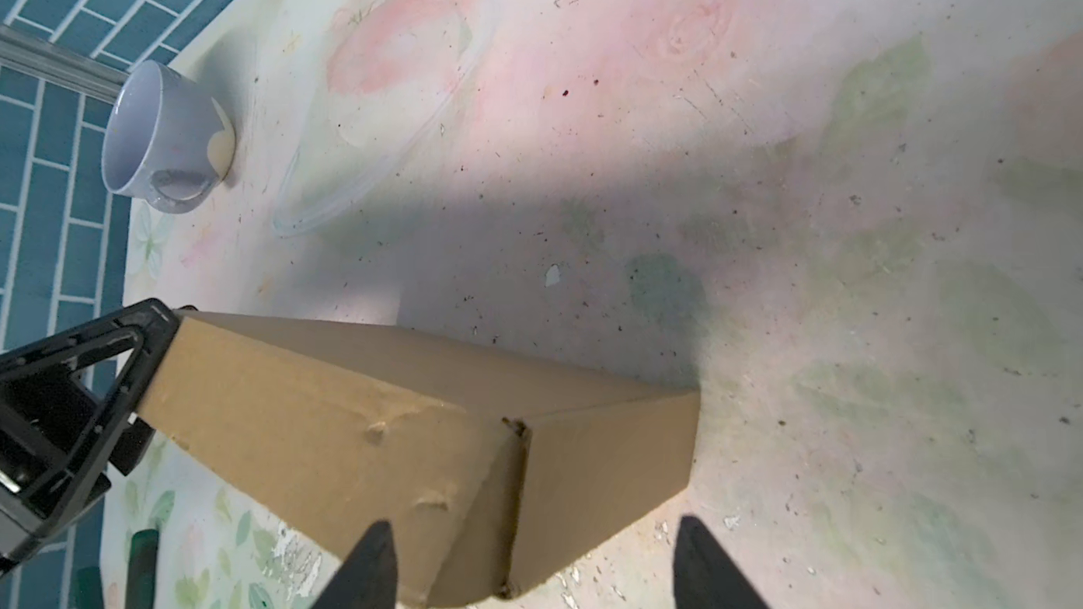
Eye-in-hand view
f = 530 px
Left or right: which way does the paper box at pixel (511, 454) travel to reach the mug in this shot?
left

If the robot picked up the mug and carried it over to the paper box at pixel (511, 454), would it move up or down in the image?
down

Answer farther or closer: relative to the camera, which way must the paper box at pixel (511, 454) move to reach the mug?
farther

